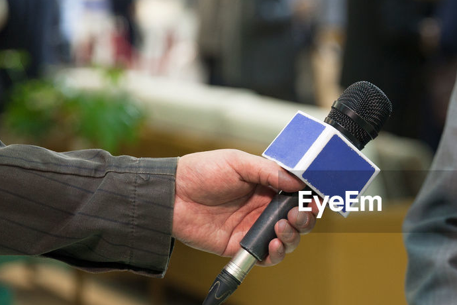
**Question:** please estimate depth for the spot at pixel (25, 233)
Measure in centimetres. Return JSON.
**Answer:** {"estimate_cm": 118}

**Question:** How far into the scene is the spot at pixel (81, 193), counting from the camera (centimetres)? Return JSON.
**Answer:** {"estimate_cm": 119}

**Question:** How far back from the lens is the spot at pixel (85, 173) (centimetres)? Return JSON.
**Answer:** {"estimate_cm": 119}

